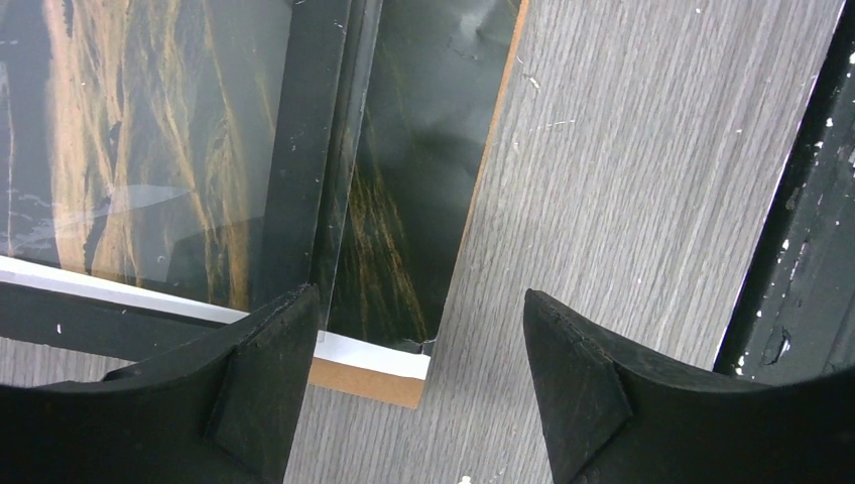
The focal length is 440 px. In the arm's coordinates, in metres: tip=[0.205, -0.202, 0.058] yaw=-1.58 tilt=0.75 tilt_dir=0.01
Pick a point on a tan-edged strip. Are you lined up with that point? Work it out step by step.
Tan-edged strip: pixel (375, 385)
Spot straight below the gripper: (423, 275)
Gap right in the image ≈ -0.022 m
Gap up in the image ≈ -0.051 m
Image right, in the arm's axes = (cos(yaw), sin(yaw)) = (cos(-1.58), sin(-1.58)) = (-0.009, -1.000)
Image up, in the arm's axes = (-sin(yaw), cos(yaw)) = (1.000, -0.009)
Move = gap right × image right + gap up × image up = -0.022 × (-0.009, -1.000) + (-0.051) × (1.000, -0.009) = (-0.051, 0.022) m
Goal = tip + move = (0.205, -0.202) + (-0.051, 0.022) = (0.154, -0.180) m
Distance to move = √((-0.051)² + 0.022²) = 0.056 m
Lined up (within 0.02 m)? 0.056 ≥ 0.02, so no
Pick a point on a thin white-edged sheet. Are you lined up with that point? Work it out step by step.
Thin white-edged sheet: pixel (343, 350)
Spot straight below the gripper: (423, 275)
Gap right in the image ≈ -0.036 m
Gap up in the image ≈ -0.034 m
Image right, in the arm's axes = (cos(yaw), sin(yaw)) = (cos(-1.58), sin(-1.58)) = (-0.009, -1.000)
Image up, in the arm's axes = (-sin(yaw), cos(yaw)) = (1.000, -0.009)
Move = gap right × image right + gap up × image up = -0.036 × (-0.009, -1.000) + (-0.034) × (1.000, -0.009) = (-0.034, 0.036) m
Goal = tip + move = (0.205, -0.202) + (-0.034, 0.036) = (0.171, -0.166) m
Distance to move = √((-0.034)² + 0.036²) = 0.050 m
Lined up (within 0.02 m)? 0.050 ≥ 0.02, so no
